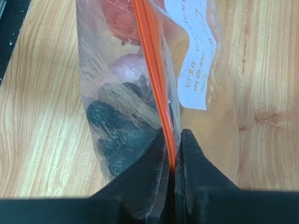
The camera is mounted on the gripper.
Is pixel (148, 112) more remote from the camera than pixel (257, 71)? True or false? False
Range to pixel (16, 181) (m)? 0.346
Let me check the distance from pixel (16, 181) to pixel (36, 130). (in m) 0.052
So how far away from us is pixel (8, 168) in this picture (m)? 0.350
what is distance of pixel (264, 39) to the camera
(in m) 0.379
